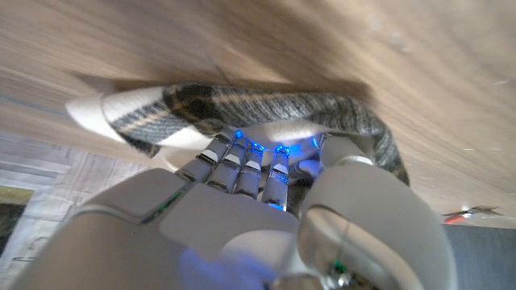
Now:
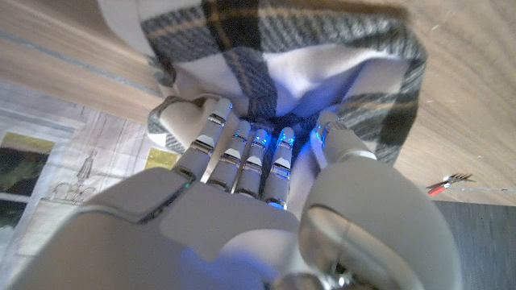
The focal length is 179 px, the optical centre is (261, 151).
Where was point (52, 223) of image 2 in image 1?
out of view
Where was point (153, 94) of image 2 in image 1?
hidden
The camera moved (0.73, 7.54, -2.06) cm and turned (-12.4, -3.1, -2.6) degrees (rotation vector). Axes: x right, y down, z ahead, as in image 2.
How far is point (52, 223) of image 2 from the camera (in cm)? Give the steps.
In image 1: out of view, so can't triangulate
Depth by eye ≈ 41.0 cm
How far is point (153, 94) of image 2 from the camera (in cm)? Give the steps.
In image 1: hidden, so can't triangulate
Depth by eye ≈ 30.1 cm
